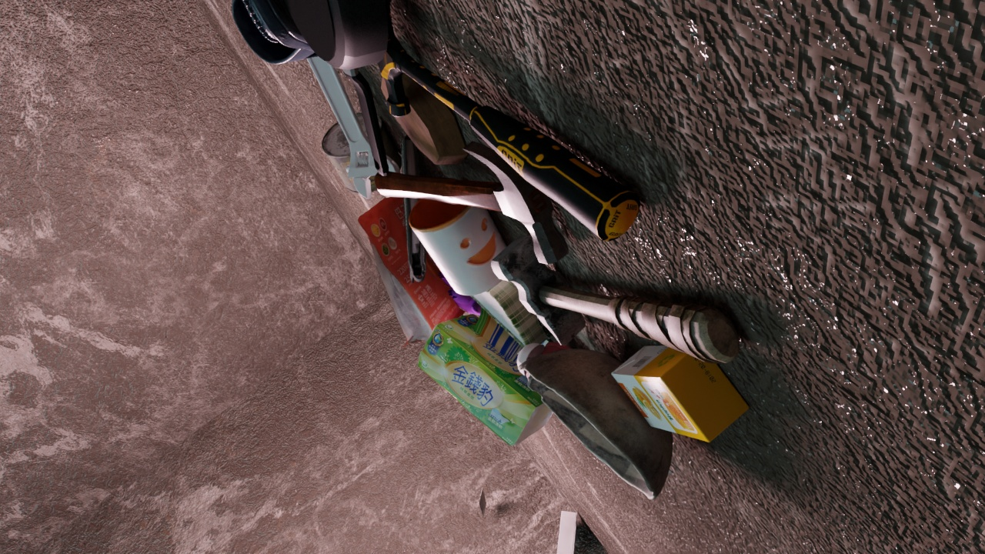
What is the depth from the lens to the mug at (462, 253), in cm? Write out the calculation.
Opposite edges: (420, 199), (483, 293)
Real size across the line of sight ≈ 12.7 cm
Size in pixels = sqrt((483 - 420)^2 + (293 - 199)^2) = 113 px
Focal length ≈ 710 px
Distance from the camera = focal length * real size / size in pixels = 710 * 12.7 / 113 = 79.8 cm
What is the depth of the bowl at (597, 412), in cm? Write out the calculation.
Opposite edges: (538, 347), (664, 484)
Real size across the line of sight ≈ 18.3 cm
Size in pixels = sqrt((664 - 538)^2 + (484 - 347)^2) = 186 px
Distance from the camera = focal length * real size / size in pixels = 710 * 18.3 / 186 = 69.9 cm
